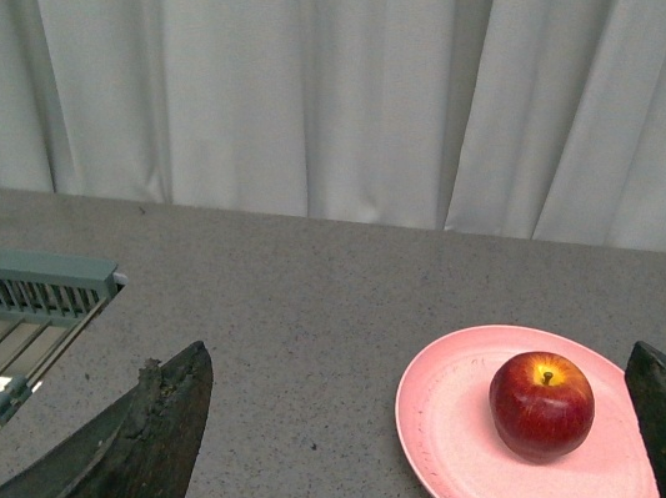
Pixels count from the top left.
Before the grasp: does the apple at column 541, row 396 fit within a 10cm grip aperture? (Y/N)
Y
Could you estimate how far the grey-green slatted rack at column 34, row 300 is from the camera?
61.5cm
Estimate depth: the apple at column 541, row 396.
36.8cm
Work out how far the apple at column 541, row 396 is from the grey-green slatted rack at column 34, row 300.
60.0cm
